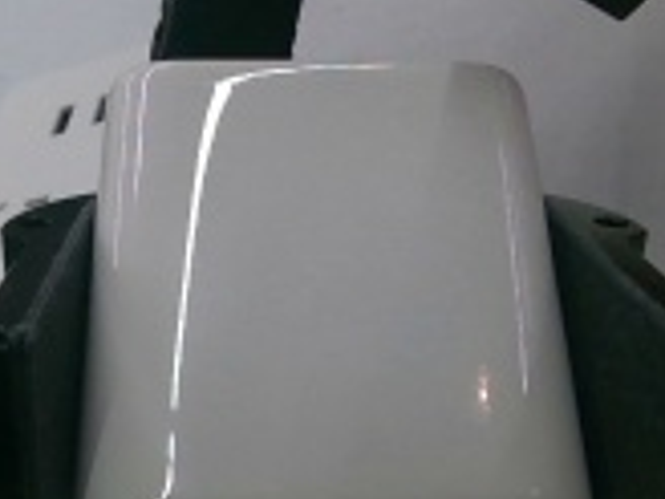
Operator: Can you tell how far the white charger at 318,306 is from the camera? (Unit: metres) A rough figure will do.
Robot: 0.09 m
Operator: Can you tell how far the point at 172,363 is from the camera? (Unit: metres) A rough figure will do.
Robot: 0.09 m
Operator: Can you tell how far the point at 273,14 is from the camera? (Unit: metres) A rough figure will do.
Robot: 0.15 m
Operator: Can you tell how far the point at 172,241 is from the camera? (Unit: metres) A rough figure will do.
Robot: 0.09 m
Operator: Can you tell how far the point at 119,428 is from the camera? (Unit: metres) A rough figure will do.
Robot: 0.09 m
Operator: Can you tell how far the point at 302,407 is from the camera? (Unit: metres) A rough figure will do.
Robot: 0.09 m
